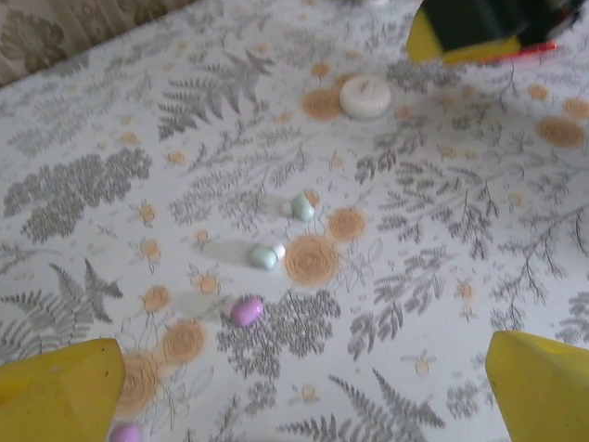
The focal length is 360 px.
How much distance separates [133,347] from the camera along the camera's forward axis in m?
0.245

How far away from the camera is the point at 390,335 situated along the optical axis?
239 mm

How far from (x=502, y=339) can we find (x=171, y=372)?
20.8cm

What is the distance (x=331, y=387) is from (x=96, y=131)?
325mm

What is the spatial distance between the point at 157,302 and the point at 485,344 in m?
0.227

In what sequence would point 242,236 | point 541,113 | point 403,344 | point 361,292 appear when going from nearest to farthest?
point 403,344 → point 361,292 → point 242,236 → point 541,113

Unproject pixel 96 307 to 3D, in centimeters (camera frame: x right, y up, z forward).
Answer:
(-14.4, -6.3, 26.2)

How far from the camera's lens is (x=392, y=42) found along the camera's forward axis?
1.357 ft

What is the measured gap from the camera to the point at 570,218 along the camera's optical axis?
277 millimetres

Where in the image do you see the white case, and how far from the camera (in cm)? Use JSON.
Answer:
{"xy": [365, 96], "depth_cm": 33.8}

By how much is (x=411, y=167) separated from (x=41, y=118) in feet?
1.244

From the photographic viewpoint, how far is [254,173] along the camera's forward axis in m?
0.321

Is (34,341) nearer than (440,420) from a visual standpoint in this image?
No

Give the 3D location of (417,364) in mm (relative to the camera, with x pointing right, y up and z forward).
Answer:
(79, -91, 229)

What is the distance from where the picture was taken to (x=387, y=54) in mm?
402

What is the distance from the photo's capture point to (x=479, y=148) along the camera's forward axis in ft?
1.055

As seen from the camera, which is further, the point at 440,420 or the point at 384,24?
the point at 384,24

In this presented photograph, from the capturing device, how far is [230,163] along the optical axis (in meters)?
0.329
